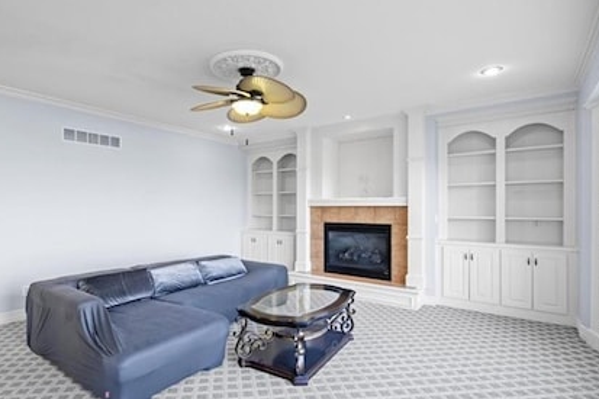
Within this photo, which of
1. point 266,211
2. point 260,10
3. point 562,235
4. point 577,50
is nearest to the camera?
point 260,10

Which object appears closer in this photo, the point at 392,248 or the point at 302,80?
the point at 302,80

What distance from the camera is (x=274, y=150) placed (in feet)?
21.9

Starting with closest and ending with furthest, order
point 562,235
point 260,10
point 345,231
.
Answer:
point 260,10, point 562,235, point 345,231

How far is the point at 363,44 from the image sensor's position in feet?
9.53

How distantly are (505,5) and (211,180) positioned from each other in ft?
16.1

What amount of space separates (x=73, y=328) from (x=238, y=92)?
2127 mm

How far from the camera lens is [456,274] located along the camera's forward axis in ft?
16.1

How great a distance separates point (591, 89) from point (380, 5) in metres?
2.29

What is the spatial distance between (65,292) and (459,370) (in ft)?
10.4

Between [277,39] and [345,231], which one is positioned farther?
[345,231]

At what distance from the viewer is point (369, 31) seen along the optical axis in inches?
105

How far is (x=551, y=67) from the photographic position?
3.62 meters

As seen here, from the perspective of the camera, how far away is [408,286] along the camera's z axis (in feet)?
16.4

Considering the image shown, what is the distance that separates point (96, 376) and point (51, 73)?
284 centimetres

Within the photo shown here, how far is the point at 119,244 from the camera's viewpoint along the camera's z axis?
476cm

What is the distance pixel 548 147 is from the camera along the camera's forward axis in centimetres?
451

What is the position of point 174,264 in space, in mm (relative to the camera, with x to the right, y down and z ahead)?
(-1400, 720, 3814)

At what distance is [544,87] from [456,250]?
2106 mm

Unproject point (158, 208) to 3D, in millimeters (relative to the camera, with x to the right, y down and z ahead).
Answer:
(-2213, 133, 5329)

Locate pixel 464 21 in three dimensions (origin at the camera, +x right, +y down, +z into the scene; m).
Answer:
(1.11, -1.23, 2.60)

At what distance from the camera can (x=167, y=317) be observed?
2.77m
